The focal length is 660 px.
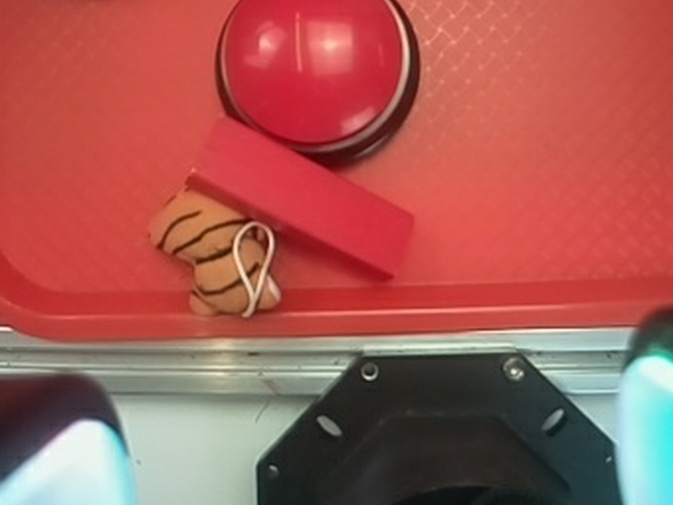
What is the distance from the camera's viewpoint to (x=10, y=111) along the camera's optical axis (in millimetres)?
296

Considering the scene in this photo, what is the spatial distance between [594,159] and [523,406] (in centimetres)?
11.2

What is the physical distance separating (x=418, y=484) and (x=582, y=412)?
0.316 feet

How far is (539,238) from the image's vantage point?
28.6 cm

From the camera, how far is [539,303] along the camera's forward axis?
277mm

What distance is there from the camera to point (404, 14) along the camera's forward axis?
26.9 centimetres

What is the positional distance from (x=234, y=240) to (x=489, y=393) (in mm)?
123

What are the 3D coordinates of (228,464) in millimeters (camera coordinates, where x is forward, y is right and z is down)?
(299, -48, 93)

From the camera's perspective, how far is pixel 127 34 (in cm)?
29.0

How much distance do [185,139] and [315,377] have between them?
11.9 centimetres

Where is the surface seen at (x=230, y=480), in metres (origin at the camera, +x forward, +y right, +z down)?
(0.300, -0.047, 0.100)

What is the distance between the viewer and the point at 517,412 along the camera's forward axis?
0.274m

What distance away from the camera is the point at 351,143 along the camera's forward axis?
10.62 inches

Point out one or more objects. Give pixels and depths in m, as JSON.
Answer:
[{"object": "red block", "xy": [301, 201], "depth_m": 0.262}, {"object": "red button", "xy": [313, 54], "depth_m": 0.251}, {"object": "tiger plush", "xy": [216, 254], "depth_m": 0.264}]

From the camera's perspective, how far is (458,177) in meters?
0.285
